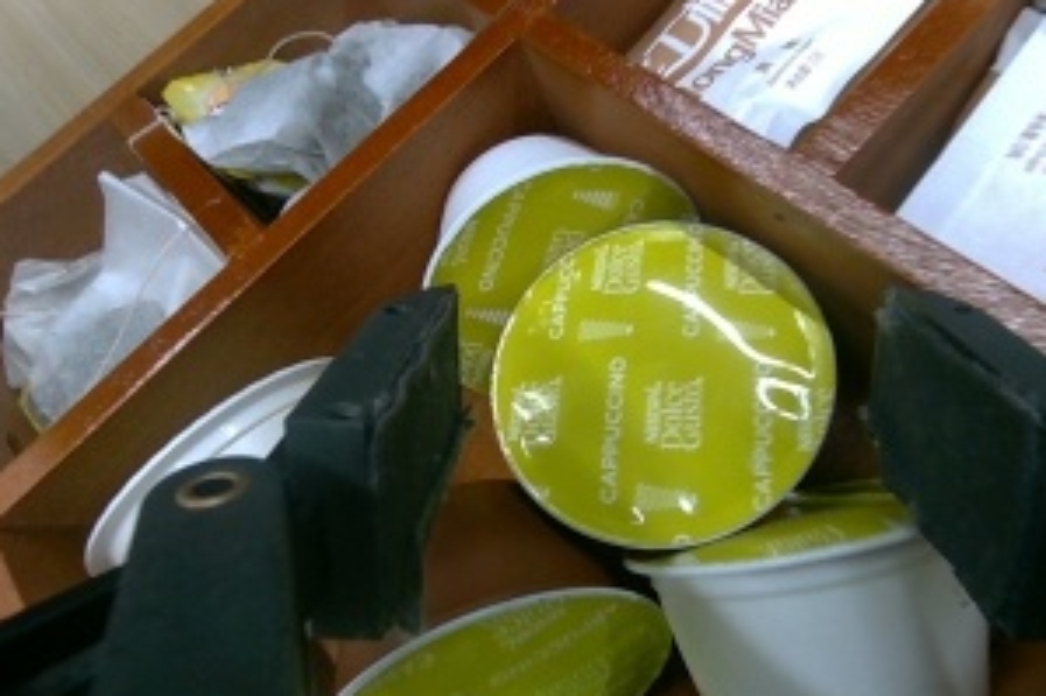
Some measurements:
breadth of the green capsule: 2 in
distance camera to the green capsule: 4 in
